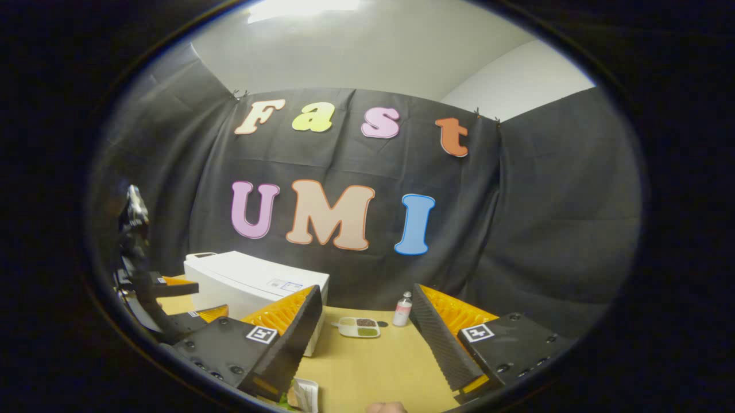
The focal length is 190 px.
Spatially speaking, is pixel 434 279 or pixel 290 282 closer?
pixel 290 282

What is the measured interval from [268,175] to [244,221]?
0.28 m

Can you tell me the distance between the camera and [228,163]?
0.76 meters

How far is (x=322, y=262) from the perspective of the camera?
76.1 cm

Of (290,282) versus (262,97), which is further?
(262,97)

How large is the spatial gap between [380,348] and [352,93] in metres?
1.36

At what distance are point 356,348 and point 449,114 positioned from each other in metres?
1.34

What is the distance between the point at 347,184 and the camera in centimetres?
79.4

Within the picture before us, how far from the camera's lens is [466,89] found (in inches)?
46.82

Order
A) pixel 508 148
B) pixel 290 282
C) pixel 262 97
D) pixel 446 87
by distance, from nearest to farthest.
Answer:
pixel 290 282, pixel 508 148, pixel 262 97, pixel 446 87

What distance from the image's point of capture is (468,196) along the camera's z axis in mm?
800

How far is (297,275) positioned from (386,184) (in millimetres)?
555

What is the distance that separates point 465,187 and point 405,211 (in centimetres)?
34.8

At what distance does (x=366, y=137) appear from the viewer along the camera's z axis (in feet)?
2.70

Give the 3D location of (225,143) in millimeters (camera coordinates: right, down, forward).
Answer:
(-846, -452, 762)

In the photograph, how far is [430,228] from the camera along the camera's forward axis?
2.646 feet

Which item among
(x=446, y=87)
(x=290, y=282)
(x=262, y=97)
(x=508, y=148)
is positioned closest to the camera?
(x=290, y=282)

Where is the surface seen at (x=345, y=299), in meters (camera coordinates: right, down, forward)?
(-0.105, 0.466, 0.757)

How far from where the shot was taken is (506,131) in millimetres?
718

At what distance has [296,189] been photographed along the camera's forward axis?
2.550 ft

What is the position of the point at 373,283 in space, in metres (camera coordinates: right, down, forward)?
(0.022, 0.376, 0.772)

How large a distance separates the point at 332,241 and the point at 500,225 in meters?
0.79
